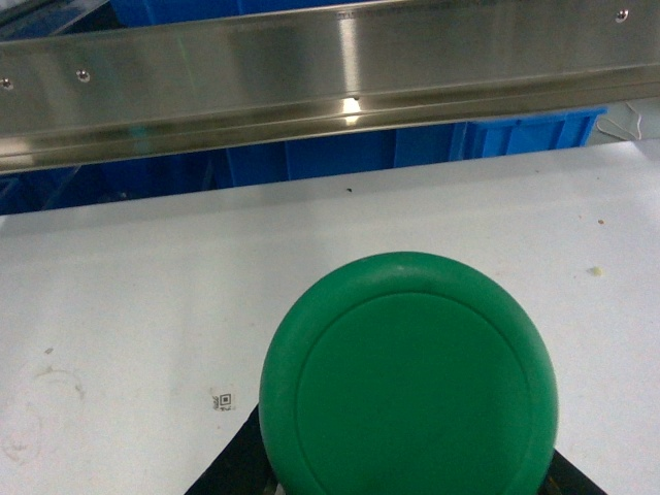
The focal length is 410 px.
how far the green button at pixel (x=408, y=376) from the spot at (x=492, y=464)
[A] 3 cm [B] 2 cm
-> [B]
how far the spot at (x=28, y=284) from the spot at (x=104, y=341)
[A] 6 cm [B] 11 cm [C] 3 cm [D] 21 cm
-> [B]
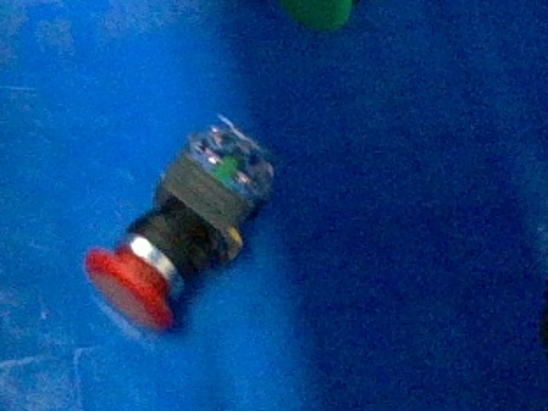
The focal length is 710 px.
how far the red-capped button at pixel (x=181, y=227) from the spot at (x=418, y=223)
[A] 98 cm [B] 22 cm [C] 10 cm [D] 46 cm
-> [C]
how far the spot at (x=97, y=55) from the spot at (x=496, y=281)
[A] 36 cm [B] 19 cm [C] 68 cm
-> [B]
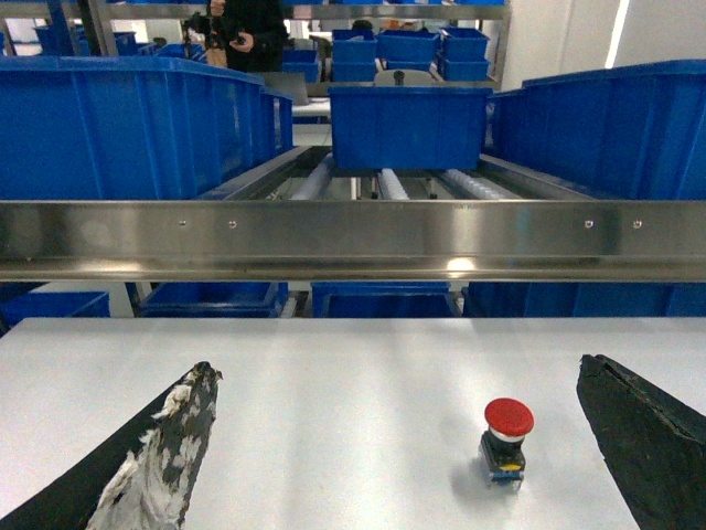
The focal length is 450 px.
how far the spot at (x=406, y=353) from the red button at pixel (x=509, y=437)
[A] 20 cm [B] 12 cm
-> [A]
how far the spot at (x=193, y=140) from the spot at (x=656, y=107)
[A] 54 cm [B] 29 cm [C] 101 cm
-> [A]
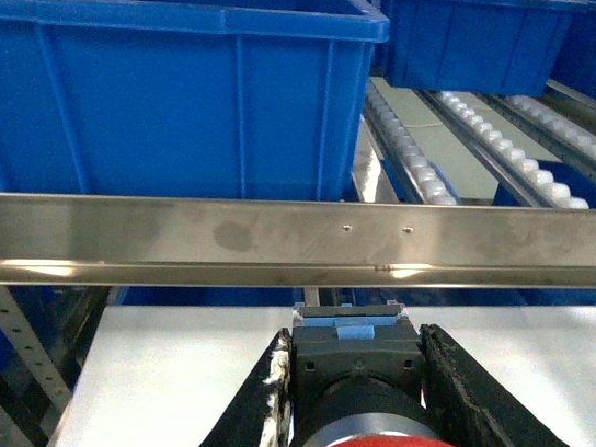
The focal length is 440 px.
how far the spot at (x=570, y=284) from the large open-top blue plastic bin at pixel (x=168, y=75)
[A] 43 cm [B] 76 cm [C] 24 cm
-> [A]
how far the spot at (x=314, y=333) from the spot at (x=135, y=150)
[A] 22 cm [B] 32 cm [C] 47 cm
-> [B]
